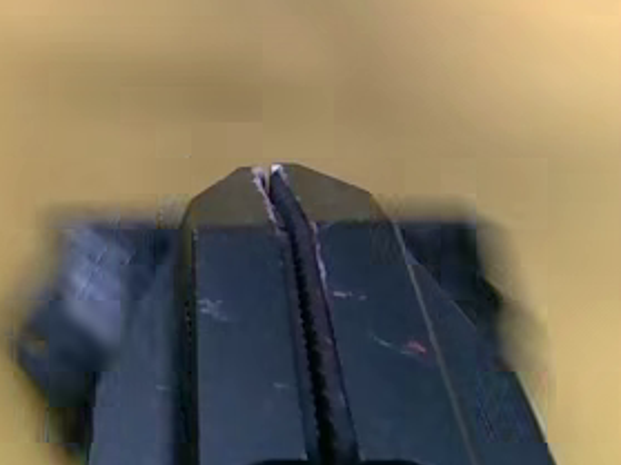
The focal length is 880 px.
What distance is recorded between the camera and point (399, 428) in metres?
0.064

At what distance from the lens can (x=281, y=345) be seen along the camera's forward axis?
67 millimetres

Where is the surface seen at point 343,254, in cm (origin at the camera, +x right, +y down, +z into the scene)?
(0.3, 0.2, 7.5)

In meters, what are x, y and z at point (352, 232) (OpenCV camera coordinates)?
(0.003, 0.000, 0.077)

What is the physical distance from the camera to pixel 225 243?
7.4 cm

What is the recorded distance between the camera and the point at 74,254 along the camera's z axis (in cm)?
16.4

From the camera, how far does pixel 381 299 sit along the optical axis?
0.072m

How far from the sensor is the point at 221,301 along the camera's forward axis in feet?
0.226

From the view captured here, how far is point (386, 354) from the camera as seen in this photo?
68mm

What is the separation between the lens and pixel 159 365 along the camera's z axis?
0.067 meters

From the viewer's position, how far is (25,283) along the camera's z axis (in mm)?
182

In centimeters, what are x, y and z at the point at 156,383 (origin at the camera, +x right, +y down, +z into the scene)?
(-1.2, 1.1, 6.6)
